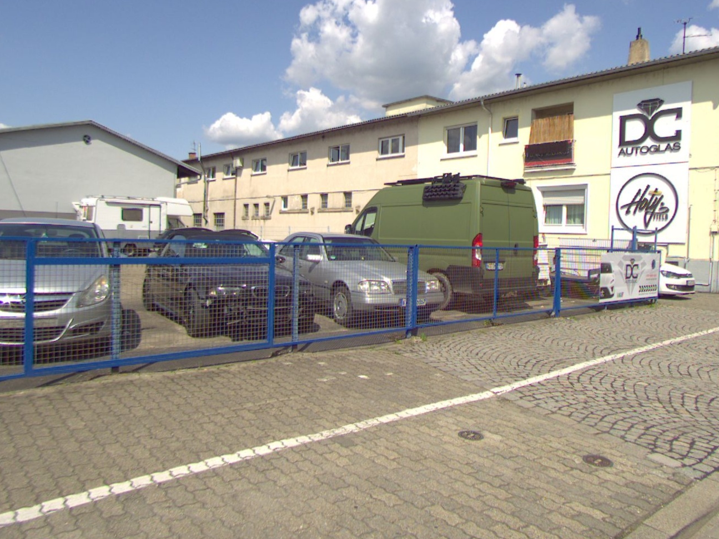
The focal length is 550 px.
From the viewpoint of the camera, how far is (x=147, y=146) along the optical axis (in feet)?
108

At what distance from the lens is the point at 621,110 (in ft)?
62.7

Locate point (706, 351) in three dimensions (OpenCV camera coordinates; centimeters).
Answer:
(466, 106, 750)

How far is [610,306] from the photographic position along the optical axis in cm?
1212

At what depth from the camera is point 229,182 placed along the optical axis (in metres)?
40.9

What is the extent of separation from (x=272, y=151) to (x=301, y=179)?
153 inches

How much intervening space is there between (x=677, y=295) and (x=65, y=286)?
50.8 feet

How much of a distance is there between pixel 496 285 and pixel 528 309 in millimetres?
2573

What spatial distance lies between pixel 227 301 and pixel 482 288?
4706mm

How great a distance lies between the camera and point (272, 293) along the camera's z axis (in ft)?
23.5

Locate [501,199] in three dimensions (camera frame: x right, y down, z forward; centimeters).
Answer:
(271, -129, 1051)

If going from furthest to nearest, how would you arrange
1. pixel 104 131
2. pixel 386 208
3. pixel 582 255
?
pixel 104 131 → pixel 582 255 → pixel 386 208

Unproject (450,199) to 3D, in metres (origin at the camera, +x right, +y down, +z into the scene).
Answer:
(1.77, -1.31, 10.66)

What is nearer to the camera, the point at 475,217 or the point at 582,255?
the point at 475,217

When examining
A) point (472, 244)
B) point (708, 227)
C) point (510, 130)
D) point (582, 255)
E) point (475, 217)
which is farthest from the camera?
point (510, 130)

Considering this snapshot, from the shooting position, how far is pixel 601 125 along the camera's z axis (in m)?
19.7

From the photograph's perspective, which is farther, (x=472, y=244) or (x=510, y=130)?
(x=510, y=130)

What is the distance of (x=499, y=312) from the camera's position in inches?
414

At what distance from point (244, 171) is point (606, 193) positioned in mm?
26288

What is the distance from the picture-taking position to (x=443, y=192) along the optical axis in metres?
10.7

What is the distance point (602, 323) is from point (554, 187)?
12725 mm

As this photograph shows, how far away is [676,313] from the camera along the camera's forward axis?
37.3ft
